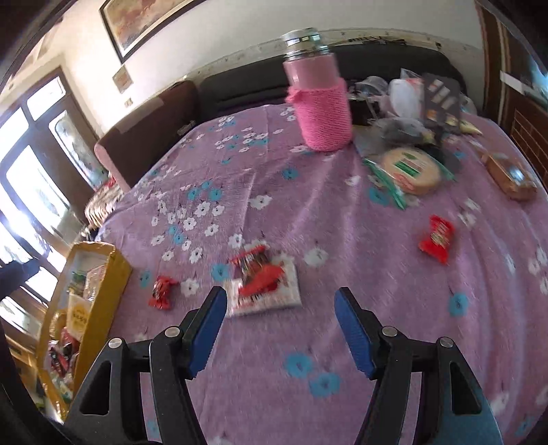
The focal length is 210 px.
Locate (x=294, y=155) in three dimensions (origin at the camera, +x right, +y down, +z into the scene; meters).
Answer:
(0.022, -0.120, 0.300)

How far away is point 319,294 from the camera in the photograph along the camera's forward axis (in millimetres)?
170

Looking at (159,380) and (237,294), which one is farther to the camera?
(237,294)

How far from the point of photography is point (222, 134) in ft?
1.526

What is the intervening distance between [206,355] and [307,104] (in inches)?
11.19

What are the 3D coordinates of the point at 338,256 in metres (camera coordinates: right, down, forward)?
(0.054, 0.019, 0.185)

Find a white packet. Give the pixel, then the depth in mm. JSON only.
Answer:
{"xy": [265, 285], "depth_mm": 174}

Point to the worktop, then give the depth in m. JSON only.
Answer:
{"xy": [308, 219], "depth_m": 0.218}

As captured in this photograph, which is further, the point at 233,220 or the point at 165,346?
the point at 233,220

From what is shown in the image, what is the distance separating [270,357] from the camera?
0.491 ft

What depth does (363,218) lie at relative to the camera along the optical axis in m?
0.200

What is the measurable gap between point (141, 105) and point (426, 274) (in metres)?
1.694

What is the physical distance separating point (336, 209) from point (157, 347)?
199 millimetres

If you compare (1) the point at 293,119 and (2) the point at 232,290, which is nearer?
(2) the point at 232,290

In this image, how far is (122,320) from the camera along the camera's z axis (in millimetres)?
207

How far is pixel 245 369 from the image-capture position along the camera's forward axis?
14.8cm

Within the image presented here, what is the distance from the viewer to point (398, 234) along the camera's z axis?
0.586ft

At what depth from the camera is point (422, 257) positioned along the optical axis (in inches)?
6.24

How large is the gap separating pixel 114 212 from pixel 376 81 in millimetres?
621
